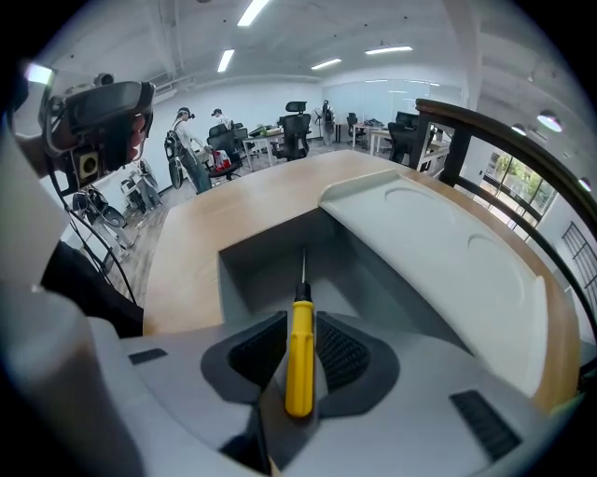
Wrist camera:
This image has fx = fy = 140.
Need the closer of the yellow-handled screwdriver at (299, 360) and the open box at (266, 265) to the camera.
The yellow-handled screwdriver.
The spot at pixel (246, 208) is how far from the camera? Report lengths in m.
0.298 m.
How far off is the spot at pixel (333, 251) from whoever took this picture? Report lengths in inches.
7.1 in.
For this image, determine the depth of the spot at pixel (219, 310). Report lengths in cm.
14.6 cm.
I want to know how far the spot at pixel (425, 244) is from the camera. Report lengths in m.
0.093 m.
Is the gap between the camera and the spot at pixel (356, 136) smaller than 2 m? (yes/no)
No.
